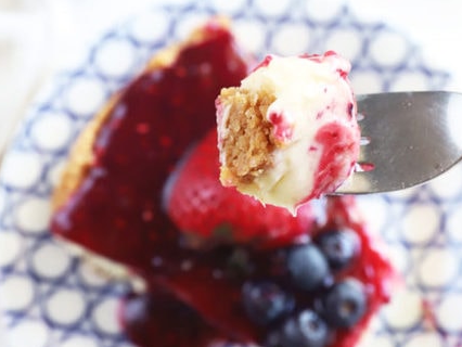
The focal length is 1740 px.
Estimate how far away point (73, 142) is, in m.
0.551
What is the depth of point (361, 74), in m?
0.551
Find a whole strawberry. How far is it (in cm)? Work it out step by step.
Pixel: (226, 205)
Edges: (170, 178), (296, 236)
Size in pixels = sqrt((296 - 170)^2 + (236 - 178)^2) = 139 px
Real size ≈ 4.2 cm
Depth = focal length * real size / size in pixels = 1740 * 4.2 / 139 = 52.6 cm
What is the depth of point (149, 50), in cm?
56.0
